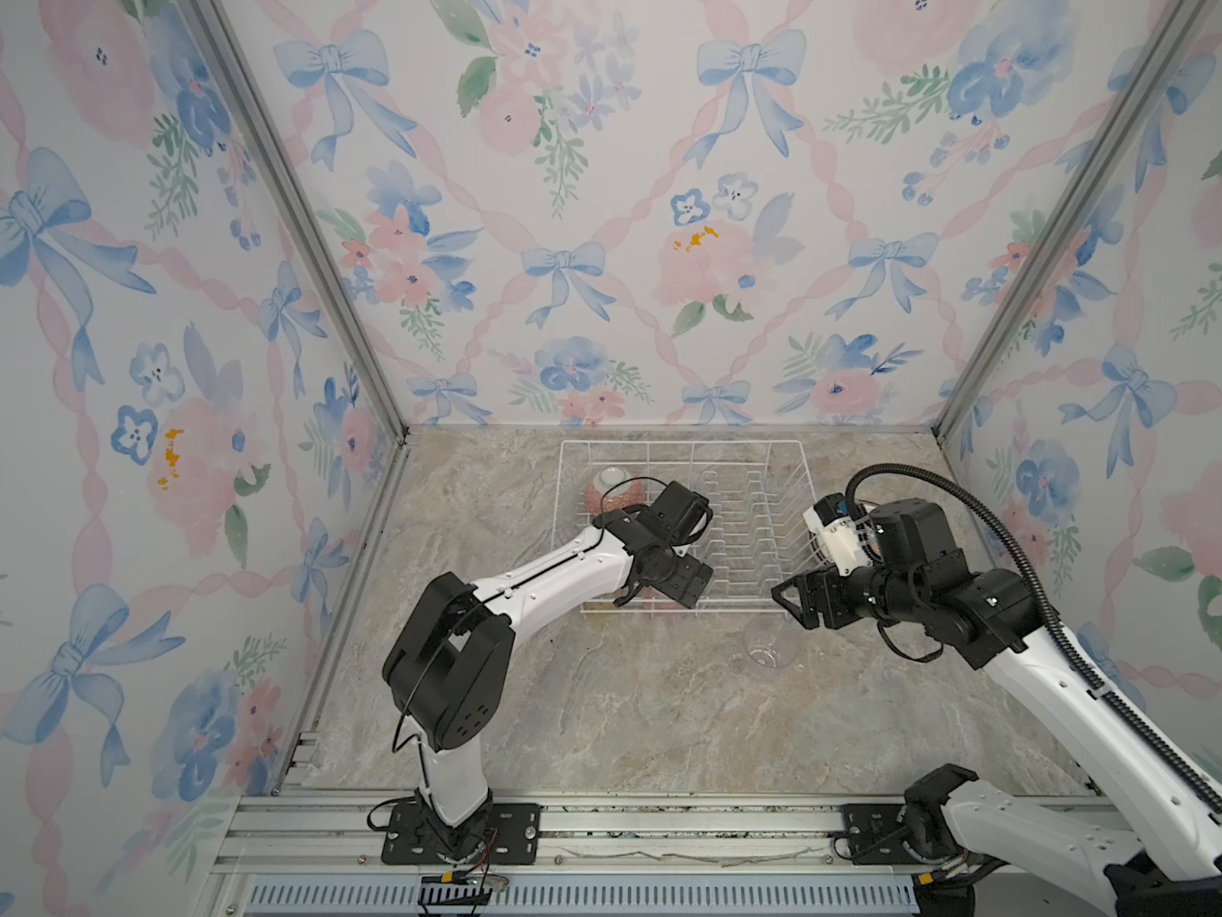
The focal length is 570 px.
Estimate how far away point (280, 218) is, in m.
0.873
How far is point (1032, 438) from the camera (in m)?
1.002
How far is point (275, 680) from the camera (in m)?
0.843
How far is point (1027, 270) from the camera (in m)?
0.962
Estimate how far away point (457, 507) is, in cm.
110.0
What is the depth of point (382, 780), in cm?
80.1
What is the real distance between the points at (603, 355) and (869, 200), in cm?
52.7
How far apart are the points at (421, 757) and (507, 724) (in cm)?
30.1
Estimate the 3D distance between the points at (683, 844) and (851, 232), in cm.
95.6
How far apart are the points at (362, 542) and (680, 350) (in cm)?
72.1
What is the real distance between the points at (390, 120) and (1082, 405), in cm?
111.6
